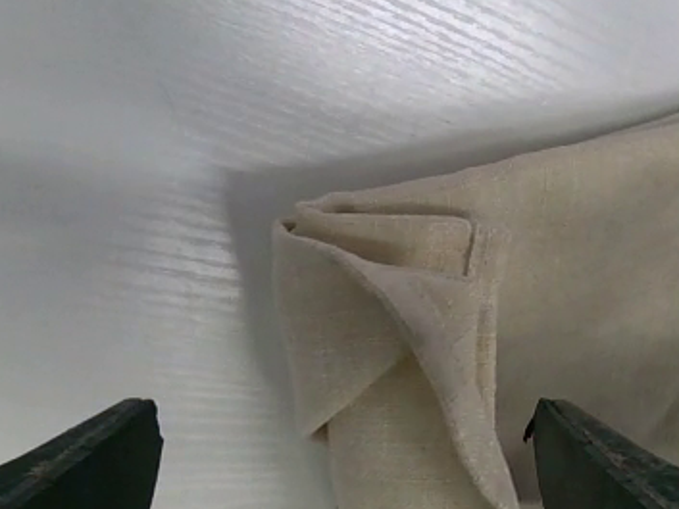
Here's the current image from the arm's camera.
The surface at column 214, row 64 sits 190 millimeters from the camera.
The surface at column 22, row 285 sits 192 millimeters from the camera.
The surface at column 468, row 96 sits 217 millimeters from the camera.
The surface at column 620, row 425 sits 284 millimeters from the camera.
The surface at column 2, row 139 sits 179 millimeters from the camera.
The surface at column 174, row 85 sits 188 millimeters from the camera.
